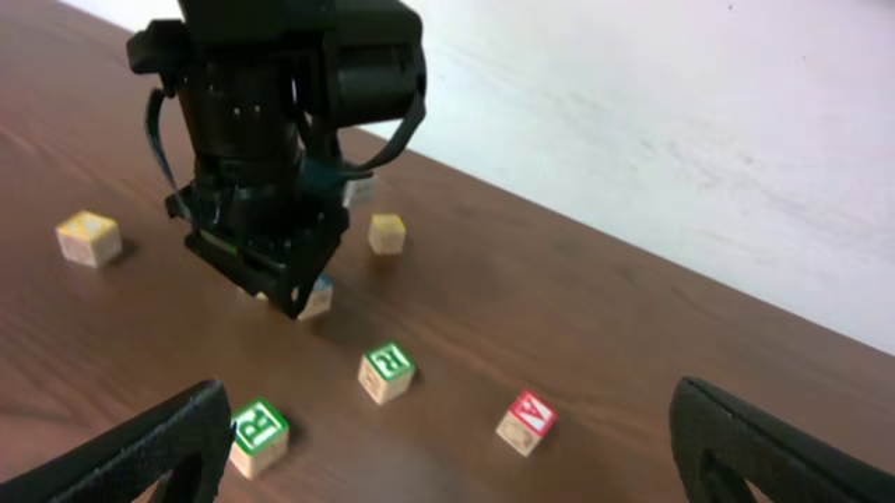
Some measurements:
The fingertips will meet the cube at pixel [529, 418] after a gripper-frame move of 6 centimetres to the right, 19 centimetres down and 19 centimetres forward.
